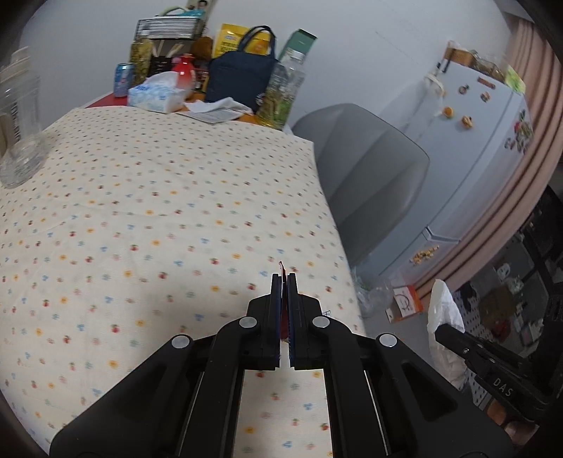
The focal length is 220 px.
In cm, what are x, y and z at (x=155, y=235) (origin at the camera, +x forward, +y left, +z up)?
(20.7, 13.7, -1.0)

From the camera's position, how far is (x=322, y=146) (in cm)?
69.1

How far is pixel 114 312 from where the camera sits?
0.135m

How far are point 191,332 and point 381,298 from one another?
0.999 metres

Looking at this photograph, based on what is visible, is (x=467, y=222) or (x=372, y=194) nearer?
(x=372, y=194)

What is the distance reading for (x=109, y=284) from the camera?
0.149 metres

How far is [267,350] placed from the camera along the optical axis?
0.064m

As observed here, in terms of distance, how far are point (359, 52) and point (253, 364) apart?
113.5cm

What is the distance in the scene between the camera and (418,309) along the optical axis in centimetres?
115.2

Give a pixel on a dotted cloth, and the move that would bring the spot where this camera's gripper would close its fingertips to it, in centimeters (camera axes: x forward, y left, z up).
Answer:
(158, 198), offset (11.2, 15.7, 7.0)

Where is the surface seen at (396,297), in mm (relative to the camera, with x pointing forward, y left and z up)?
(1151, -710, -446)

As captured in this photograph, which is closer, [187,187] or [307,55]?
[187,187]

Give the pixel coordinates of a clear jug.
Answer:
[18,116]

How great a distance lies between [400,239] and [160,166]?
111.6cm

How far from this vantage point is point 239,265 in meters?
0.224

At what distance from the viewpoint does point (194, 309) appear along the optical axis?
0.564 feet

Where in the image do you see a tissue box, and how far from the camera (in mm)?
[158, 94], 382 mm

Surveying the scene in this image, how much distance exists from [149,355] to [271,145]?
447 mm

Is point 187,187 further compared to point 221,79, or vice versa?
point 221,79

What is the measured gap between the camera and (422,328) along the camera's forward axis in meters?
1.175
